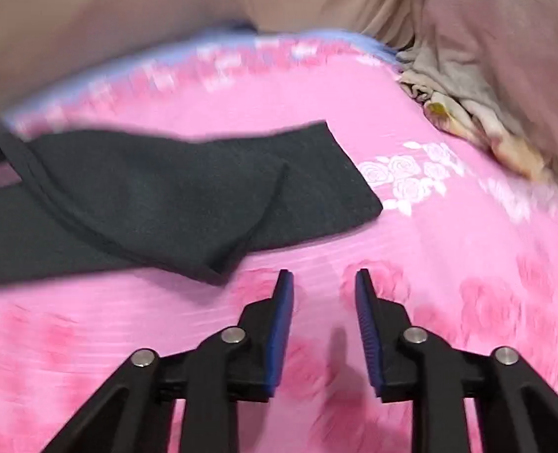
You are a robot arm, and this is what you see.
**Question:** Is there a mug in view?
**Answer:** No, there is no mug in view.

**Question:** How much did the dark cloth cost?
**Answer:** Can't tell from the photo.

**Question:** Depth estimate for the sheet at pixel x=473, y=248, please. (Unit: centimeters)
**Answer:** About 15.6 centimeters.

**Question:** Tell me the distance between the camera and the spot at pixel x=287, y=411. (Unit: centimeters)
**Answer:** About 12.0 centimeters.

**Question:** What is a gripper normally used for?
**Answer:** It is normally used for grasping and holding objects.

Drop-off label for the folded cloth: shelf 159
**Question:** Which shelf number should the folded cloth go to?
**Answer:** Shelf 159.

